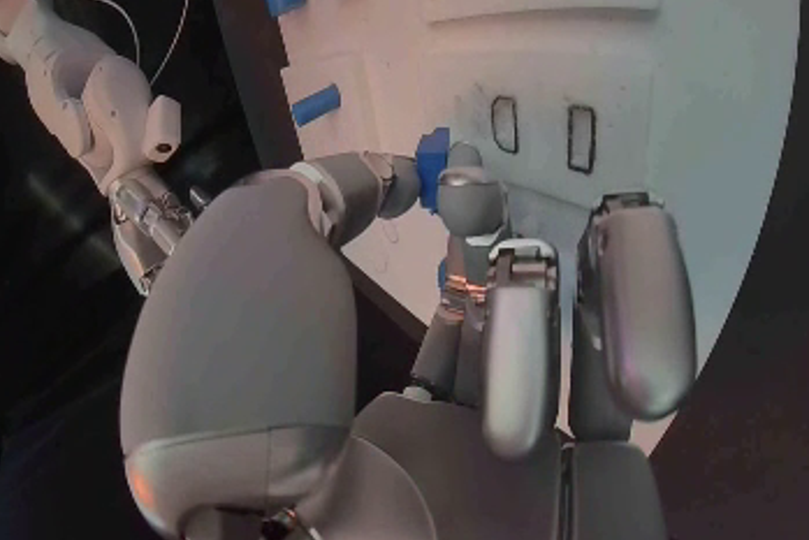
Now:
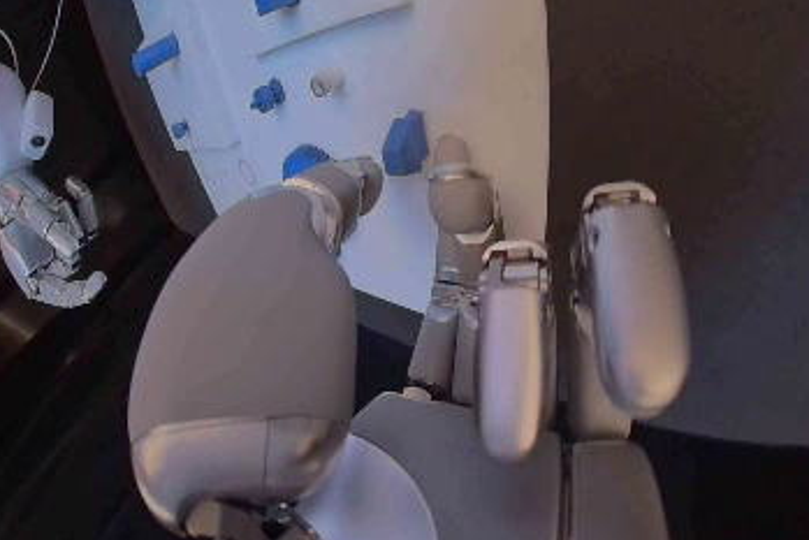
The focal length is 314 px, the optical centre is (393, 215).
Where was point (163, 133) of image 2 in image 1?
[288, 142]
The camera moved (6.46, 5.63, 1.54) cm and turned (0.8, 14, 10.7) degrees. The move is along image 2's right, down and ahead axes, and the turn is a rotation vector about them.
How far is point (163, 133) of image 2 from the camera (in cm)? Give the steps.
In image 1: (288, 142)
Lens distortion: too large to triangulate
Depth ≈ 38.6 cm
